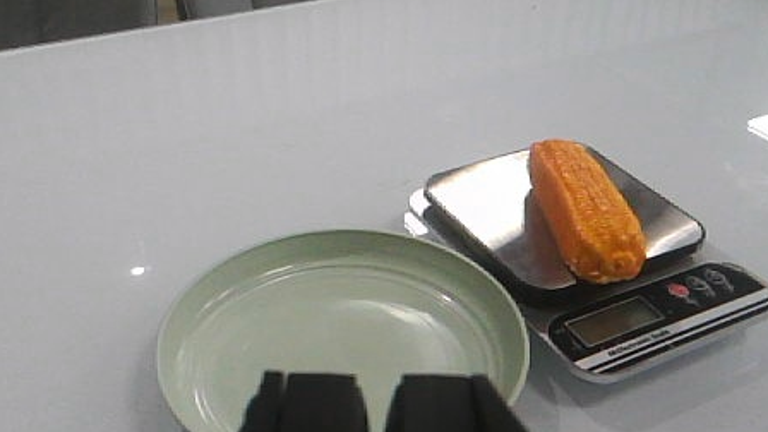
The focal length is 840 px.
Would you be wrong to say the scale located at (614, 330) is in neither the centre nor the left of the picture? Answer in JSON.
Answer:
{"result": "no"}
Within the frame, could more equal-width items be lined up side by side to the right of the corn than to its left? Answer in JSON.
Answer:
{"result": "no"}
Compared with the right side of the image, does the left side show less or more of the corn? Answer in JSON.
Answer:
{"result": "less"}
